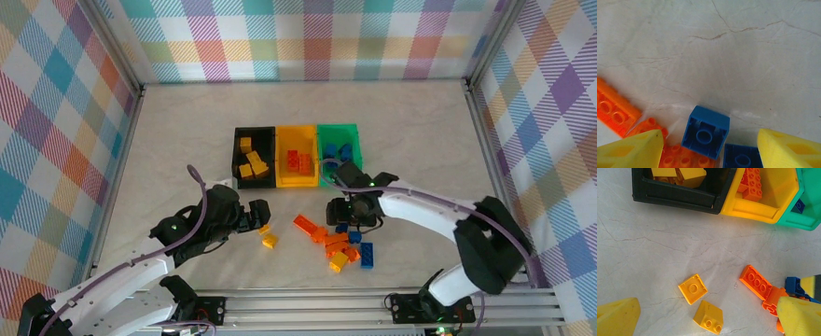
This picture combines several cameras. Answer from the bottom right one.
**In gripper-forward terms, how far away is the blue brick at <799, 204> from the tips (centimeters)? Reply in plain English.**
To be level with the blue brick at <799, 204>, the gripper must still advance 26.1 cm.

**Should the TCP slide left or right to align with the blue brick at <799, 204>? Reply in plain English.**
Relative to my fingers, the blue brick at <799, 204> is on my right.

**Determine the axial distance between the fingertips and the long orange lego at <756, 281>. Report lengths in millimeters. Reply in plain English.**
Measured along the approach axis, the fingertips are short of the long orange lego at <756, 281> by 130 mm.

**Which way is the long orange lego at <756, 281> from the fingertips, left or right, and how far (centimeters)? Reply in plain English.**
The left/right displacement of the long orange lego at <756, 281> relative to the tool tip is 8.9 cm to the right.

